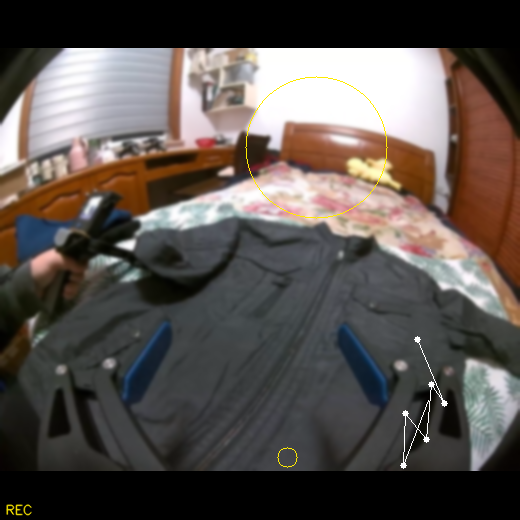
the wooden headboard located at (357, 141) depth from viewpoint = 134.7 centimeters
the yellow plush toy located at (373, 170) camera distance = 125.3 centimeters
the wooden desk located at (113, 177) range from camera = 86.8 centimeters
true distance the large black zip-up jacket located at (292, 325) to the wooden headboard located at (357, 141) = 179.8 centimeters
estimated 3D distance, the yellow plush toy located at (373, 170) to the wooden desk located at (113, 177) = 182.1 centimeters
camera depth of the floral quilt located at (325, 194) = 102.4 centimeters
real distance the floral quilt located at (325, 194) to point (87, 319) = 113.5 centimeters
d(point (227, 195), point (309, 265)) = 67.8 centimeters
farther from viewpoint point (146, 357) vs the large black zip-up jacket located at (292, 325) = the large black zip-up jacket located at (292, 325)
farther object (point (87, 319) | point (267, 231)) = point (267, 231)
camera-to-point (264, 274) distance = 35.9 centimeters
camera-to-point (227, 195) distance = 92.1 centimeters
